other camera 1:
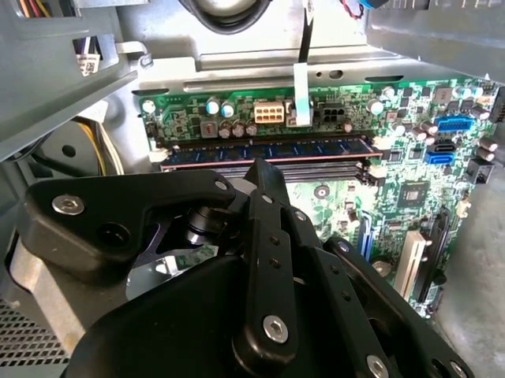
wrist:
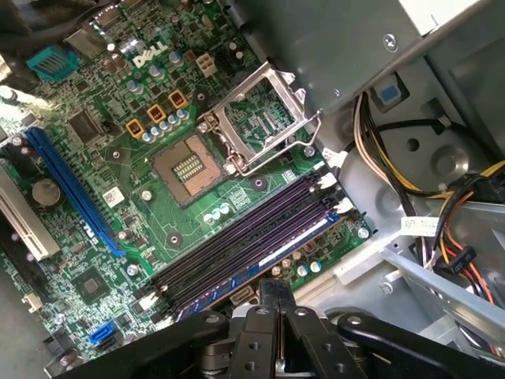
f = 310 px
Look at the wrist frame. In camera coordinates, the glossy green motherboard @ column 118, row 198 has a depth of 229 mm.
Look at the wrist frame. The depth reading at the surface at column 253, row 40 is 232 mm.
